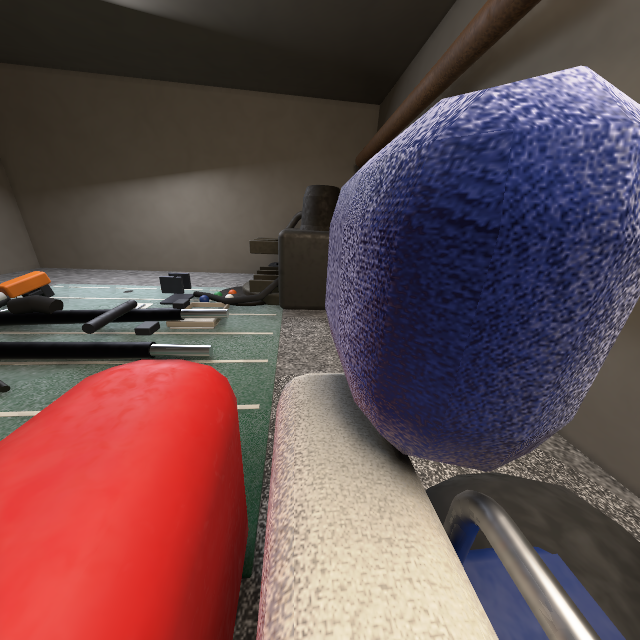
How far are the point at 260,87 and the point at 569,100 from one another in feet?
14.802

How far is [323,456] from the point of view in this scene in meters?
0.331

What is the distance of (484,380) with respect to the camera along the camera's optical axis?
225 mm

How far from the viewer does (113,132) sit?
3.468m

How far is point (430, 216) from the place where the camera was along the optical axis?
21.0 centimetres

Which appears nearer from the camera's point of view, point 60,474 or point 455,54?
point 60,474

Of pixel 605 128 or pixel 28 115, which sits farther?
pixel 28 115

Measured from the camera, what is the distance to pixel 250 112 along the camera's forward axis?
354.2 centimetres

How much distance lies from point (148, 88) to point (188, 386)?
486.9cm

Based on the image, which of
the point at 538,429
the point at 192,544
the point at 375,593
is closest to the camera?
the point at 375,593

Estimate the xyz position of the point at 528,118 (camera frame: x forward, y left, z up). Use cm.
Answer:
(17.7, -15.1, 14.6)

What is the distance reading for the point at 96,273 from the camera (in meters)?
3.814

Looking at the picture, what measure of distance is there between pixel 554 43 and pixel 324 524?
85.92 inches

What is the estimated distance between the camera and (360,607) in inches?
7.93

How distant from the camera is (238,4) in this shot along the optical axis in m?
2.085

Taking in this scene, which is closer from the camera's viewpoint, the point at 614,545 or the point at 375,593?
the point at 375,593

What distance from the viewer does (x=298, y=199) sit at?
13.193 ft

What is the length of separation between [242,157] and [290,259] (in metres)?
2.469

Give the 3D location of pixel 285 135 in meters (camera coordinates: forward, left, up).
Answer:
(3.685, 0.522, 2.789)

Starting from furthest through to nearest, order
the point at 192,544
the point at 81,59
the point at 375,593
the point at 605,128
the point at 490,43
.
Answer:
the point at 81,59
the point at 490,43
the point at 192,544
the point at 375,593
the point at 605,128

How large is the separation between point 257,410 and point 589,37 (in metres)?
2.248

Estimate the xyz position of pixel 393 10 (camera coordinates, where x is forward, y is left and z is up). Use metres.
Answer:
(2.064, -0.622, 2.620)

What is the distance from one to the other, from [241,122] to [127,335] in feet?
11.398
